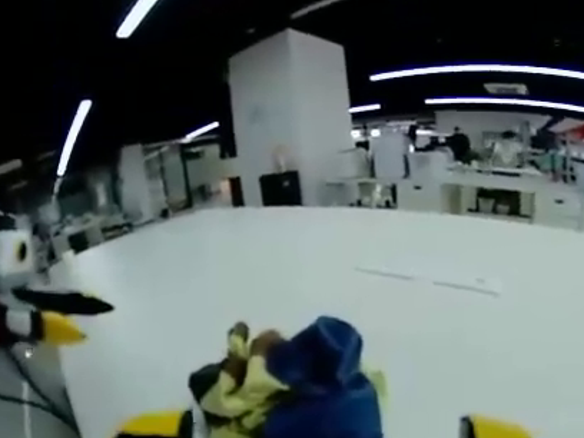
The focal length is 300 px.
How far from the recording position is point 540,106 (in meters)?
4.522

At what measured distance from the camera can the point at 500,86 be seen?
4.713 meters

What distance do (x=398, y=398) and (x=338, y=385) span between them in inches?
3.23

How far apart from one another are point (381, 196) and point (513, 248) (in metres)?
2.483

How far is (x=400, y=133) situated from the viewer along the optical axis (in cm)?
243.2

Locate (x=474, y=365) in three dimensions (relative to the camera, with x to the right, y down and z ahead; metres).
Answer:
(0.210, 0.161, 0.267)

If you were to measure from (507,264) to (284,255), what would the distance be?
0.546 m

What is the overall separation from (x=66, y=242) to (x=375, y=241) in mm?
5063

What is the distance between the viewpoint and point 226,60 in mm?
3649

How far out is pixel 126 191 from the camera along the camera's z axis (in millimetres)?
5341

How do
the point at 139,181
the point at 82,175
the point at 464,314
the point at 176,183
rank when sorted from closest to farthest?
1. the point at 464,314
2. the point at 82,175
3. the point at 139,181
4. the point at 176,183

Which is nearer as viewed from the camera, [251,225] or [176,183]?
[251,225]

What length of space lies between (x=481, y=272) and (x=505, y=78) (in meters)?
6.272

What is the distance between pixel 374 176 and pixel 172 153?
15.979ft

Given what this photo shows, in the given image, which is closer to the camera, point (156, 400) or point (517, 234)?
point (156, 400)

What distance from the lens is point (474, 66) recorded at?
12.338 feet

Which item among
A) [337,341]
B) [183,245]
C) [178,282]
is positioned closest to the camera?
[337,341]

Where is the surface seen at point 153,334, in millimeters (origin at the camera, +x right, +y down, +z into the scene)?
(-244, 187, 452)

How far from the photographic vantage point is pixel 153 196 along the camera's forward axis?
18.956ft

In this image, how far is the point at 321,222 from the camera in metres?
1.107

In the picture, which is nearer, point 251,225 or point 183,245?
point 183,245

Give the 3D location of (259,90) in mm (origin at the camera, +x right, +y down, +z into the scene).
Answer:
(-381, -1457, 3161)

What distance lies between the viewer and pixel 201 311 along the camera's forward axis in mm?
521
